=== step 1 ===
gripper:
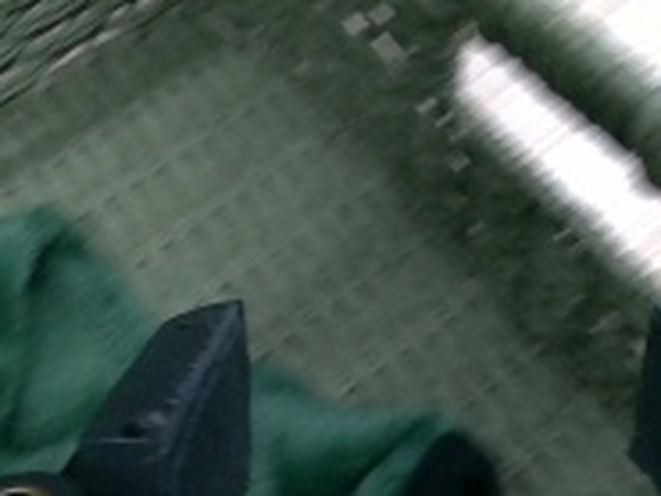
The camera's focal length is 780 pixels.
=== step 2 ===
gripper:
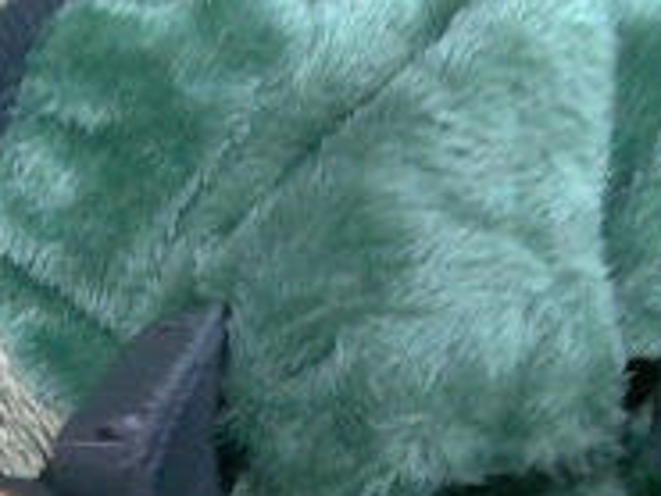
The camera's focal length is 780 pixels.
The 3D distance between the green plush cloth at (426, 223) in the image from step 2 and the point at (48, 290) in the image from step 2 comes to 5.9cm.
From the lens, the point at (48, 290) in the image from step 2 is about 11.5cm away.
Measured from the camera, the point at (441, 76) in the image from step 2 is 9.1cm away.
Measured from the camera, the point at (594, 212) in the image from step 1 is 24.6cm away.
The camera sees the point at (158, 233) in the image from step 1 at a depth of 26.0cm.
